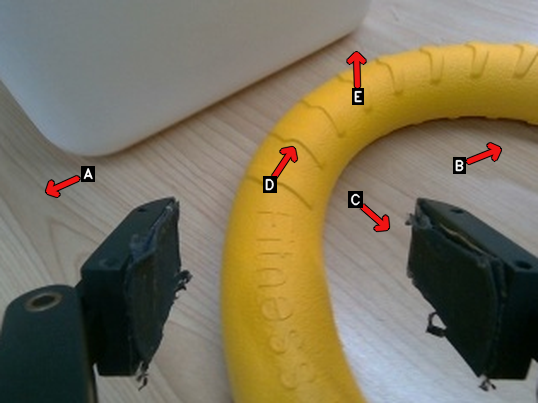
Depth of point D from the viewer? About 16.2 centimetres.
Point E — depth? About 26.9 centimetres.
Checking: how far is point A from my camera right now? About 19.9 centimetres.
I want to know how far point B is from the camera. About 21.6 centimetres.
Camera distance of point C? About 18.7 centimetres.
